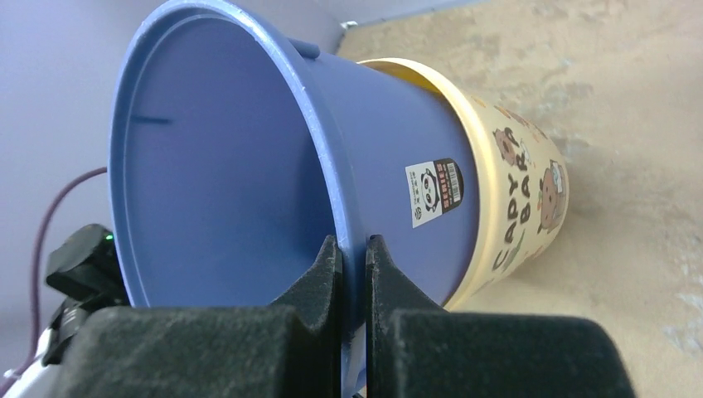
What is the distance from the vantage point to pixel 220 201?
283mm

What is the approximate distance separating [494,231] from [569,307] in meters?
0.263

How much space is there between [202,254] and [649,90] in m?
0.523

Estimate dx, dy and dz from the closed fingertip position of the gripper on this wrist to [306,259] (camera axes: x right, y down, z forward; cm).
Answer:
(-4.2, 3.0, 15.0)

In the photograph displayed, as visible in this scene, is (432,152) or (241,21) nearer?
(241,21)

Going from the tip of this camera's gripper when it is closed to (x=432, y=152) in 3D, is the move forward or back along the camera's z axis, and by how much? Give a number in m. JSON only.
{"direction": "forward", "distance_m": 0.038}

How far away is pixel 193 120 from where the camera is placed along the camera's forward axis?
0.833 ft

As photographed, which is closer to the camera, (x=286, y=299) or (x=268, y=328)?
(x=268, y=328)

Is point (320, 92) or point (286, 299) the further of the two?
point (320, 92)

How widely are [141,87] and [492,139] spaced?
0.741ft

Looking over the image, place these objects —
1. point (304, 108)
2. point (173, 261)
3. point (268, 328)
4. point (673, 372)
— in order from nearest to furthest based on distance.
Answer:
point (268, 328) < point (304, 108) < point (173, 261) < point (673, 372)

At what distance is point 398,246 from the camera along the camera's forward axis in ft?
0.518

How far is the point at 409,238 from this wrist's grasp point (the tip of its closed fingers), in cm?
2.9

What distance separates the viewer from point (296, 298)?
0.083 metres

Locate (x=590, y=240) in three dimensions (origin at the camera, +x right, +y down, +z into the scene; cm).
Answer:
(27.1, 4.1, 41.6)

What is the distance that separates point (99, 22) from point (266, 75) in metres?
0.606

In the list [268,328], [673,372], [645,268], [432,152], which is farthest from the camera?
[645,268]

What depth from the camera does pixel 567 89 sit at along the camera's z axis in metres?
0.490

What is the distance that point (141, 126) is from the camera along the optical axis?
0.250 meters

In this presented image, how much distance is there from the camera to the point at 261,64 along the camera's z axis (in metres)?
0.216

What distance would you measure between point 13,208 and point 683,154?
0.953 metres

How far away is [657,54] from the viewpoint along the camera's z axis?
43.3cm

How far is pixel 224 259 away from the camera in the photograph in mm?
286

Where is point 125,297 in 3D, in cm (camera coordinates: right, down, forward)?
(-24.6, 9.7, 37.6)

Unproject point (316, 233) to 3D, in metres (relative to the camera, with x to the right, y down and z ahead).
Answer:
(-0.035, 0.024, 0.302)

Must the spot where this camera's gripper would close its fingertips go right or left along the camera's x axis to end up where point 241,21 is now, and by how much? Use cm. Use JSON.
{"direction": "left", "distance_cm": 4.3}

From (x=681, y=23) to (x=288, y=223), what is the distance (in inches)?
20.40
